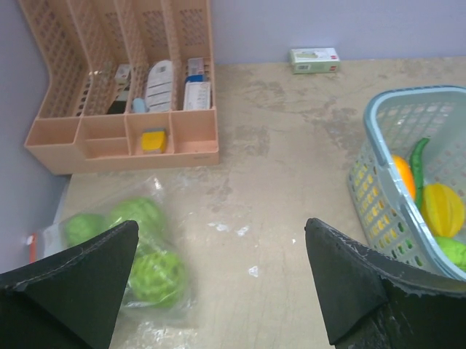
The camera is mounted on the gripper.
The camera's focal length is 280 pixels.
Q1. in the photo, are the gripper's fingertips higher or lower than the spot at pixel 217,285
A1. In the photo, the gripper's fingertips appear higher than the spot at pixel 217,285.

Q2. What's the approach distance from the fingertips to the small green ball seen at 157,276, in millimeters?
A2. 70mm along the approach axis.

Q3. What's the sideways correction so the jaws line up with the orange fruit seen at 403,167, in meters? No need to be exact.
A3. Just about 0.29m to the right.

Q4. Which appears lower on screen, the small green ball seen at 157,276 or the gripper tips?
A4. The small green ball seen at 157,276 is lower in the 2D image.

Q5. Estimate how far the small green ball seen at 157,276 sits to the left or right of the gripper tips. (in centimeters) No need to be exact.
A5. Estimate: 9cm to the left.

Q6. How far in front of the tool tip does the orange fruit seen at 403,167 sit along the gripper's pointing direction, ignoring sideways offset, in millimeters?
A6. Roughly 247mm ahead of the tips.

